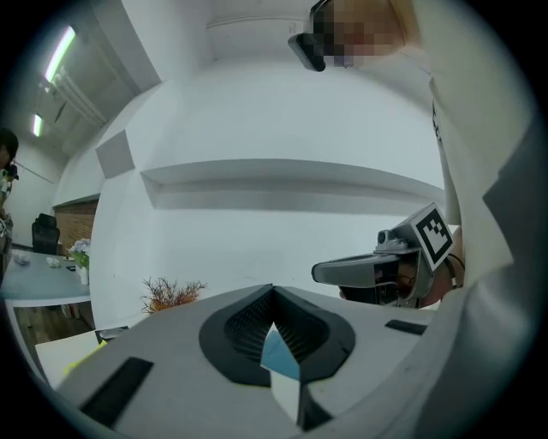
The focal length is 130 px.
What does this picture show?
It shows a fisheye view past dark gripper jaws into a white room, with a person in light clothing at the right beside a device bearing a black-and-white square marker.
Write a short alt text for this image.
Wide-angle gripper camera view of a white-walled room with a person close by on the right.
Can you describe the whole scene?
A round fisheye view looks out over a grey surface with dark gripper jaws at the bottom, towards a white wall with a long recessed ledge. On the right is a person whose face is blurred, next to a grey device with a patterned square marker. On the left, there are reddish-brown twigs, a table with white flowers, a dark chair and bright ceiling lights.
what is distance between the surface at (x=360, y=225) and the dried plant at (x=174, y=295)
0.834m or so.
